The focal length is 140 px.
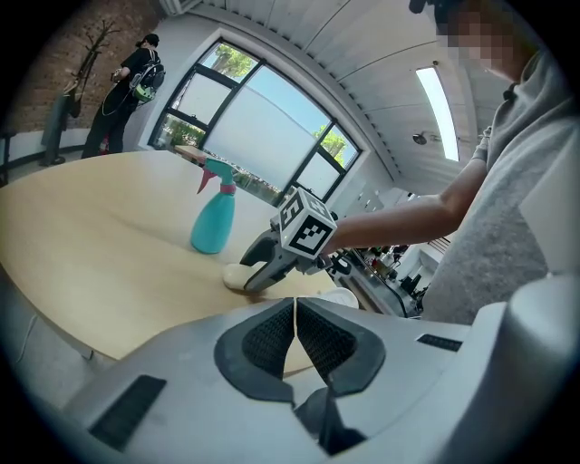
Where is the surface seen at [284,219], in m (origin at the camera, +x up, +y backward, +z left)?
(0.018, -0.217, 0.014)

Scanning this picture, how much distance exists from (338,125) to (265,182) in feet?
5.975

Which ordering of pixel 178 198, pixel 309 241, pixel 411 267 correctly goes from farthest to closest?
pixel 411 267, pixel 178 198, pixel 309 241

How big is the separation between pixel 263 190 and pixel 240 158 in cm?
72.6

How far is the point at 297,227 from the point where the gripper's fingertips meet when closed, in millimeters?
95

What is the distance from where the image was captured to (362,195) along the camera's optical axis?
2348mm

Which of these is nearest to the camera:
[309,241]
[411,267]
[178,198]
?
[309,241]

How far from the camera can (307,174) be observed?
2.589 m

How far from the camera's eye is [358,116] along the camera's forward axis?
1876 millimetres

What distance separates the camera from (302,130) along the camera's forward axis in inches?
85.35

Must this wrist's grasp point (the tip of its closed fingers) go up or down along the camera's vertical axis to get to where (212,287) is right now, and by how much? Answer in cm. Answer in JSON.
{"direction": "down", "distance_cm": 4.4}

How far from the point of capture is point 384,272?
3519 millimetres

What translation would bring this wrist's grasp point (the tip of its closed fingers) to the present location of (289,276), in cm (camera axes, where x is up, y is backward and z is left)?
(-7.7, -27.0, 1.8)

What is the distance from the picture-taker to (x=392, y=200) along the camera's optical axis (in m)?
3.255

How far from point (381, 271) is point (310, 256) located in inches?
174.01

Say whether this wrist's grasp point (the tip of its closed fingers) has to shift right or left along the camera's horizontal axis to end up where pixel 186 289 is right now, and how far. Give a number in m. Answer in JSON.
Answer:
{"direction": "left", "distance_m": 0.173}

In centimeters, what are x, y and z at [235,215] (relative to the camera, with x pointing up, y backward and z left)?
(6.2, -50.3, 22.3)

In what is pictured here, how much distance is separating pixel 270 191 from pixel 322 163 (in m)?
1.180

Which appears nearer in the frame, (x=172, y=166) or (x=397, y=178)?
(x=172, y=166)

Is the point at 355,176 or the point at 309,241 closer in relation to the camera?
the point at 309,241

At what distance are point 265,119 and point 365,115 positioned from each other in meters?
1.785

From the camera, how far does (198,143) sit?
176.3 centimetres

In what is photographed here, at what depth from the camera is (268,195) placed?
2618mm

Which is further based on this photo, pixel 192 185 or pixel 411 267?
pixel 411 267

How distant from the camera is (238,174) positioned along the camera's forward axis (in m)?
2.272

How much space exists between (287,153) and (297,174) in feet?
1.416

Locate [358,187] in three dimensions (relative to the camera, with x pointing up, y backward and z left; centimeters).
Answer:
(83.0, -237.4, -122.8)
